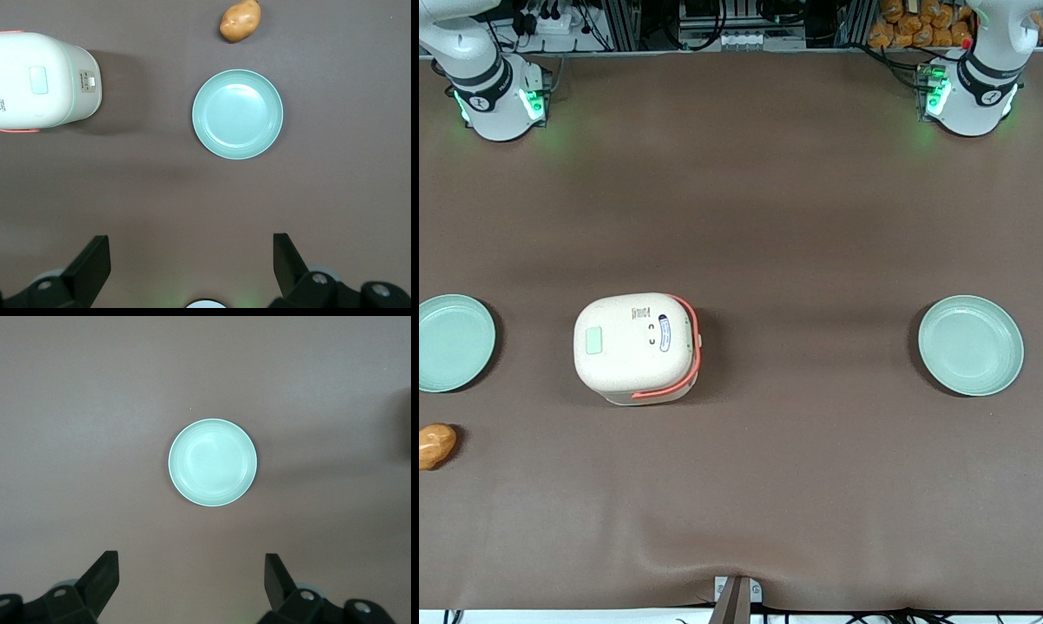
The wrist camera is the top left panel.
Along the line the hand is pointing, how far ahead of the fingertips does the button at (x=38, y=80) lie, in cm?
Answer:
Looks like 30.9cm.
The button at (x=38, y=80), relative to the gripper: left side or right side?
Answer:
It's left for the button at (x=38, y=80).
